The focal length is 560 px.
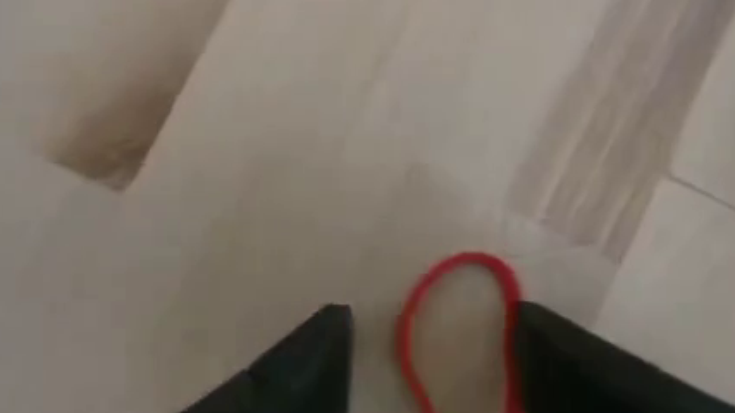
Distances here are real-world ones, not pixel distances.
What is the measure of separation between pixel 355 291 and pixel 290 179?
0.99 inches

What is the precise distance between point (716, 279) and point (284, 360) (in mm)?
87

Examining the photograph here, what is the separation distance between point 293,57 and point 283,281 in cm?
4.3

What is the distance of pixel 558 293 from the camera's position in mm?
109

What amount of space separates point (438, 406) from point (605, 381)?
0.153 feet

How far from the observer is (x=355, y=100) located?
10.8 cm

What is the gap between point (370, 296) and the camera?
109 mm

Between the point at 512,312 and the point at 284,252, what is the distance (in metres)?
0.045

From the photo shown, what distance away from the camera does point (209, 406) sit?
0.065 m

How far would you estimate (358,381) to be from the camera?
10.8 centimetres

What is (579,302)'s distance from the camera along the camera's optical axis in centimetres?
10.9

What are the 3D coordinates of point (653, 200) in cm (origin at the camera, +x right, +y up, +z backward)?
(5.6, 0.1, -10.9)

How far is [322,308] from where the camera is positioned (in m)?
0.101

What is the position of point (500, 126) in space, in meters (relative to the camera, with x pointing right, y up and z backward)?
(0.026, 0.015, -0.109)

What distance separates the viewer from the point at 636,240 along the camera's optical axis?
10.9 centimetres

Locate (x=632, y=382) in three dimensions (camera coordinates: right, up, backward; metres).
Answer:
(0.033, -0.022, -0.068)

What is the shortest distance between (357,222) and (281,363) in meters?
0.038

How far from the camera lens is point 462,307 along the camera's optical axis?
108 mm
